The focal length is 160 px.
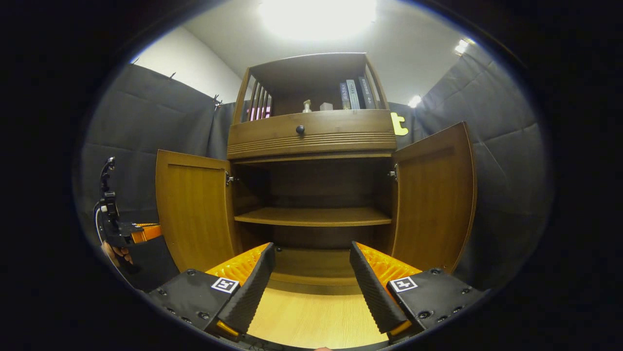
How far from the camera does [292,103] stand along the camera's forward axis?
0.845m

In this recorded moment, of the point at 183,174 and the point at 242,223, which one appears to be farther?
the point at 242,223

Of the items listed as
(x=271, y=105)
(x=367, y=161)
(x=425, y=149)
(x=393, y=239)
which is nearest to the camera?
(x=425, y=149)

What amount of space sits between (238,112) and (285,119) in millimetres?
239

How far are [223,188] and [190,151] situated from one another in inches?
31.68

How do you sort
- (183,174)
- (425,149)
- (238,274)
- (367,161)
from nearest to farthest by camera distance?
(238,274) → (425,149) → (183,174) → (367,161)

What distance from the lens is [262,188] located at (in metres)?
0.761

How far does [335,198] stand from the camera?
31.83 inches

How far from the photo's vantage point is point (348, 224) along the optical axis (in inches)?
17.08

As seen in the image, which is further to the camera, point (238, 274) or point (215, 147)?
point (215, 147)

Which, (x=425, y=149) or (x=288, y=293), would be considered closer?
(x=425, y=149)

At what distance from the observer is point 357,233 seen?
2.637 ft

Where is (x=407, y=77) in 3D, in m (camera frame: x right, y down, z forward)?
(1.075, -1.309, 1.174)

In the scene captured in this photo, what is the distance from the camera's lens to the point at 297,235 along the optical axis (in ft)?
2.866

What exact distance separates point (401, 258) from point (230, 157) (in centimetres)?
64.1

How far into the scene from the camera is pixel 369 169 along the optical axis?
2.562 feet

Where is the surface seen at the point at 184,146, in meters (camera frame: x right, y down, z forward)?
(-0.953, -0.273, 0.843)

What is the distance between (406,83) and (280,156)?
5.727 feet

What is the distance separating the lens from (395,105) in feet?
4.023

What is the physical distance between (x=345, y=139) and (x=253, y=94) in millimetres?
587

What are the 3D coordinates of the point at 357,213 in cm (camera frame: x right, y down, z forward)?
(17.1, 14.9, 56.9)

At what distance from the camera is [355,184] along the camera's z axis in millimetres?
791

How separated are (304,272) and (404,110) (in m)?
1.650
